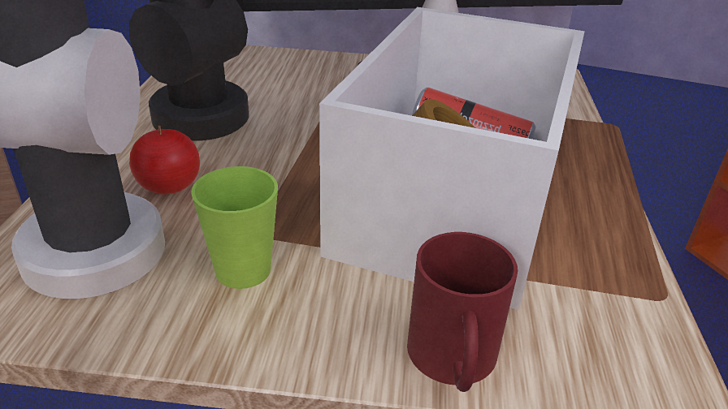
**Question:** Does the camera see point 681,228 at a greater distance than the mug located at 457,311?
**Answer:** Yes

**Question:** Is the camera closer to point 235,62 than to the cup located at 240,230?
**Answer:** No

**Question:** What's the camera's distance to point 83,243?
**Answer:** 55.6 centimetres

**Question:** Tell me the distance from the viewpoint to point 149,194.
**Answer:** 70.2 centimetres

**Question:** How far into the scene is point 251,226, counting from the camera?
**Answer:** 53.1 centimetres

**Question:** Which is closer to the camera if you compare point 3,163 and point 466,15?
**Answer:** Point 466,15

